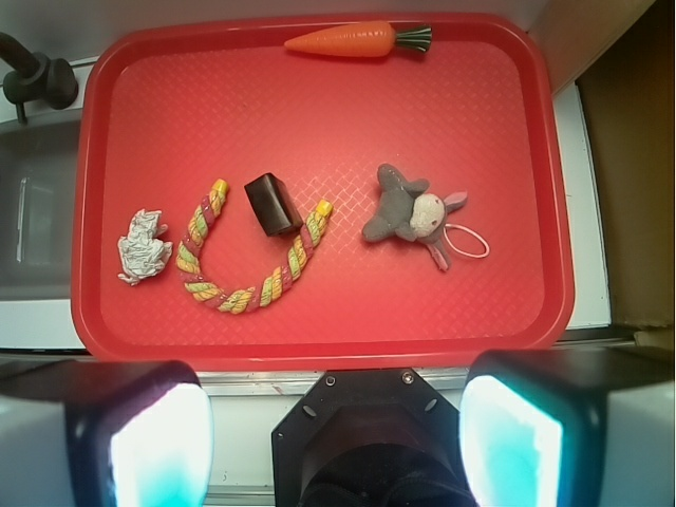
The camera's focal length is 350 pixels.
Need depth of the paper from the camera. Roughly 28.5cm.
For this image, determine the depth of the spot at (320, 152). 30.6cm, roughly.
Need depth of the spot at (92, 335) from the camera. 28.8cm.
Compute the depth of the tray seen at (498, 115) in camera coordinates. The depth is 30.4cm.
